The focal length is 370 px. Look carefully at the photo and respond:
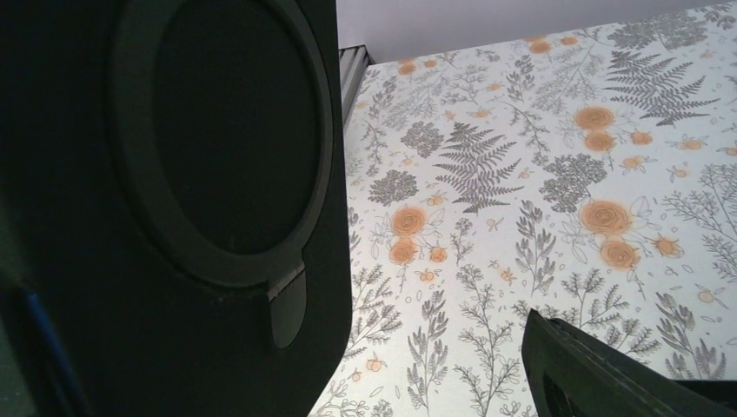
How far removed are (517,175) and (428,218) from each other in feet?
0.365

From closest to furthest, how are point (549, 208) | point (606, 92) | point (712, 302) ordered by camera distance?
point (712, 302), point (549, 208), point (606, 92)

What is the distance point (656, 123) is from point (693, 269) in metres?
0.181

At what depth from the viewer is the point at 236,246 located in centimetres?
6.4

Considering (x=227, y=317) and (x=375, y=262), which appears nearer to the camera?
(x=227, y=317)

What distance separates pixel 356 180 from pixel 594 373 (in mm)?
433

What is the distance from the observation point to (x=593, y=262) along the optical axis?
333 millimetres

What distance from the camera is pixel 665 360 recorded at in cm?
27.3

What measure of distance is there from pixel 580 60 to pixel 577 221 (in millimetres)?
273

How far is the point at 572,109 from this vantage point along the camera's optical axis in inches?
17.93

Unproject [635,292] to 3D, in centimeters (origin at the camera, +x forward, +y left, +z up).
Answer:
(30.8, -22.1, -6.7)

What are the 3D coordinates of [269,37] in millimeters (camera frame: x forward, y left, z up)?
(70, 19, 33)

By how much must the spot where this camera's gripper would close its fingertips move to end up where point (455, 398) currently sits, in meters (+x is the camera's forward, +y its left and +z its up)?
(0.205, -0.067, -0.117)

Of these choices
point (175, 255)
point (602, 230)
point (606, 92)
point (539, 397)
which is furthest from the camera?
point (606, 92)

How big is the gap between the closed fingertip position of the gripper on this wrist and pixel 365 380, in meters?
0.263

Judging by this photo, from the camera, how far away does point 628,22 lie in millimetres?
525

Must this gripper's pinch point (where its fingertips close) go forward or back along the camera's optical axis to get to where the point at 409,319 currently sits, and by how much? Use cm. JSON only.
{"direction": "forward", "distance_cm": 25.8}

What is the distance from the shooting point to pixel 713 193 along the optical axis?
0.339 meters

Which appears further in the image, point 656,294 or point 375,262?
point 375,262

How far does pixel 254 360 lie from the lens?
2.89 inches

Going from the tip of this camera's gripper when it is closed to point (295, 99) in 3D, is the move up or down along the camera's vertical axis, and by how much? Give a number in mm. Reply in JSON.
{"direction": "up", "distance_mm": 58}

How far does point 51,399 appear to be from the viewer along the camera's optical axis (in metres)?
0.044

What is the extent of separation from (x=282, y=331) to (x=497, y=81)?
53.7 cm

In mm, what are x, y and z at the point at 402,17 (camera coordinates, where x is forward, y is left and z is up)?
(658, -58, 344)

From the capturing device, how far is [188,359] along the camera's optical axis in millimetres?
57

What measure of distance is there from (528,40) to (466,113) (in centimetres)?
18.2

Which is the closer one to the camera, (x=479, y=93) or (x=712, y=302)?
(x=712, y=302)
